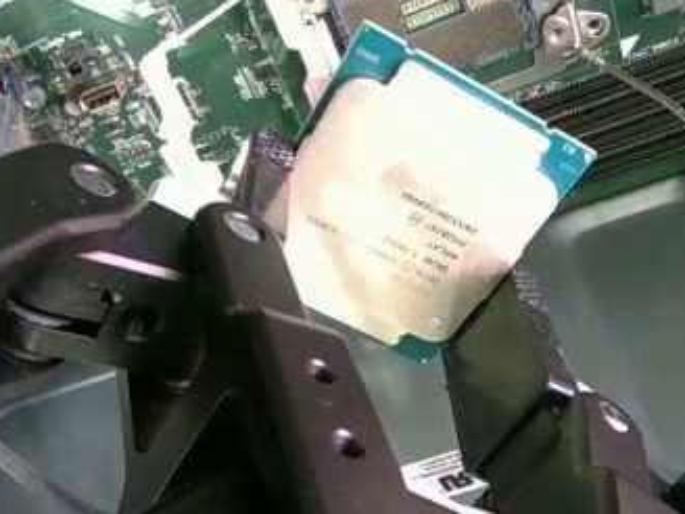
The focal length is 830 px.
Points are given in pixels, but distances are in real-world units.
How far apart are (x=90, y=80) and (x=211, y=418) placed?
0.713 ft

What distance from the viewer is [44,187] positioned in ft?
0.323

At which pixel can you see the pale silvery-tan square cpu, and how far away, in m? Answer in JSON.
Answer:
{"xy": [424, 191], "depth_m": 0.143}

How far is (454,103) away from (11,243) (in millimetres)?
78

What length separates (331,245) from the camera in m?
0.147

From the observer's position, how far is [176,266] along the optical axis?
0.107m

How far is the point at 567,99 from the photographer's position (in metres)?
0.284

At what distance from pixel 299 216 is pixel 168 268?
0.042 meters

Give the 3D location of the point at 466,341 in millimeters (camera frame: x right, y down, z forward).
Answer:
(23, 16, 154)

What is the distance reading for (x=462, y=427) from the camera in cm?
14.3

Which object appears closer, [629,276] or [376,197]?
[376,197]

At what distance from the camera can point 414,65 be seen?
136 mm

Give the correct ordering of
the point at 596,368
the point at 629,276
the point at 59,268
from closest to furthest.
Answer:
the point at 59,268 < the point at 596,368 < the point at 629,276

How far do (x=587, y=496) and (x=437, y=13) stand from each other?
7.77 inches

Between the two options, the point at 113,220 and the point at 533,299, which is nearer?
the point at 113,220

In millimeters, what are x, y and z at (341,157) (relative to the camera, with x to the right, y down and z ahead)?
(0, -16, 140)

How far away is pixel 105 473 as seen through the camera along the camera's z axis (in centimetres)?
28.8

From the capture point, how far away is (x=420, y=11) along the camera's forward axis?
0.268m
